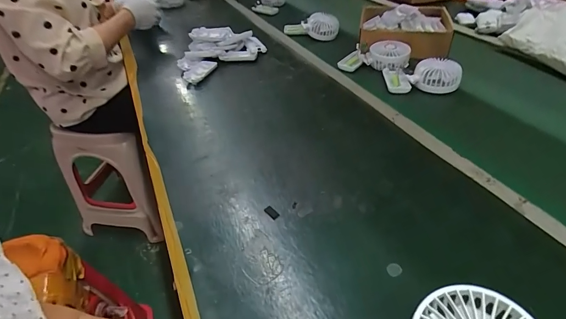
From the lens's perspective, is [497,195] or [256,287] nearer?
[256,287]

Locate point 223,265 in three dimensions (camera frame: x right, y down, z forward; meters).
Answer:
(-0.072, 0.127, 0.379)

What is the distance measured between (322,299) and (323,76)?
0.47 meters

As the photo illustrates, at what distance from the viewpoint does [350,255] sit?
0.37m

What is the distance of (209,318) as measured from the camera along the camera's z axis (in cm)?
33.5

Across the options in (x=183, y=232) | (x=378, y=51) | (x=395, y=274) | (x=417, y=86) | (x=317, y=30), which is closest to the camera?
(x=395, y=274)

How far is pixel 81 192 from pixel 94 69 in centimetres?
52.6

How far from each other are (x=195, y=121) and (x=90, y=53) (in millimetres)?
391

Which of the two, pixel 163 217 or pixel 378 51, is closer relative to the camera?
pixel 163 217

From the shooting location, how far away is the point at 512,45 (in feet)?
2.43

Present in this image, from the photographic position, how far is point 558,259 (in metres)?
0.34

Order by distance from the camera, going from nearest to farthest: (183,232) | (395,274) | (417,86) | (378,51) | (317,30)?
(395,274) < (183,232) < (417,86) < (378,51) < (317,30)

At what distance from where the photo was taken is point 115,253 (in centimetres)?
125.6

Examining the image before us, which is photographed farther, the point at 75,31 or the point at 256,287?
the point at 75,31

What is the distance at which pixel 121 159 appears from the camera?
103.5 centimetres

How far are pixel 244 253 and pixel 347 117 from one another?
340 mm

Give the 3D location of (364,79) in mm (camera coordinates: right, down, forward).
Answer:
(183, -181, 714)

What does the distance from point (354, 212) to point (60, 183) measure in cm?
198.2

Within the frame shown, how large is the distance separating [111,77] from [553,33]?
1.10m

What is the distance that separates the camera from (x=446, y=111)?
606 millimetres

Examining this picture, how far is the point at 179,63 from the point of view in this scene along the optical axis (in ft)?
2.45

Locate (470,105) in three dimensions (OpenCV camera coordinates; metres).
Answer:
(0.352, -0.101, 0.592)

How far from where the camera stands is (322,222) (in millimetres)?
410
